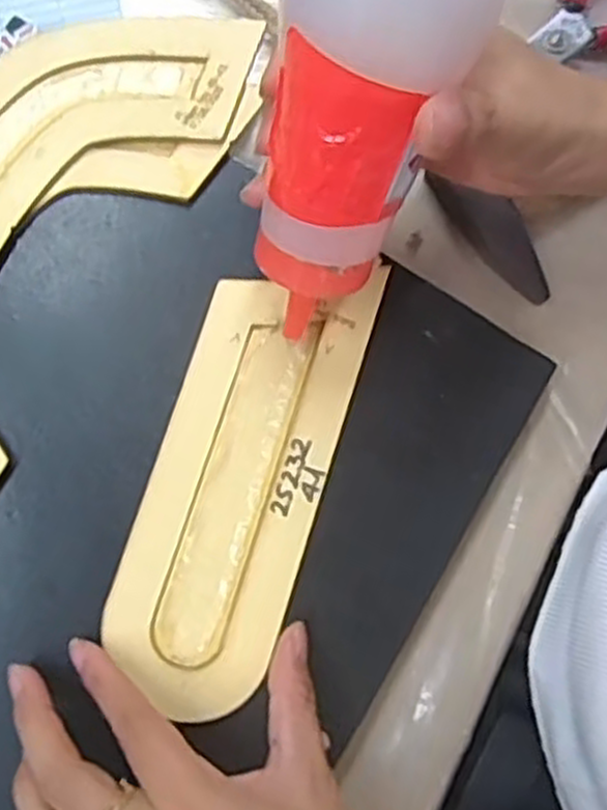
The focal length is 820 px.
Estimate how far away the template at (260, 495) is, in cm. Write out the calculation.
Edges: (379, 266), (228, 715)
True size ≈ 19.9 cm
Size in pixels = √((379 − 228)² + (715 − 266)²) = 474 px
Distance = focal length × true size / size in pixels = 820 × 19.9 / 474 = 34.4 cm
